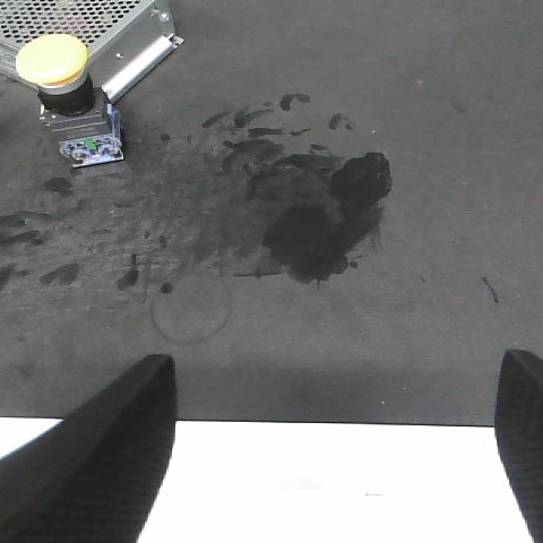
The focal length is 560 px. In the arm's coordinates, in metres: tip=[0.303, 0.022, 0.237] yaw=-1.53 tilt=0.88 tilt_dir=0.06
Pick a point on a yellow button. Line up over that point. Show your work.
Yellow button: at (52, 59)
Spot straight below the gripper: (337, 481)
Gap right in the picture: about -0.160 m
Gap up in the picture: about 0.214 m
Picture right, in the arm's axes = (cos(yaw), sin(yaw)) = (cos(-1.53), sin(-1.53)) = (0.041, -0.999)
Picture up, in the arm's axes = (-sin(yaw), cos(yaw)) = (0.999, 0.041)
Move = gap right * picture right + gap up * picture up = -0.160 * (0.041, -0.999) + 0.214 * (0.999, 0.041) = (0.207, 0.169) m
Target = tip + move = (0.303, 0.022) + (0.207, 0.169) = (0.510, 0.191) m
Length of the move = sqrt(0.207^2 + 0.169^2) = 0.267 m
Lined up before the move (within 0.02 m)? 0.267 >= 0.02, so no
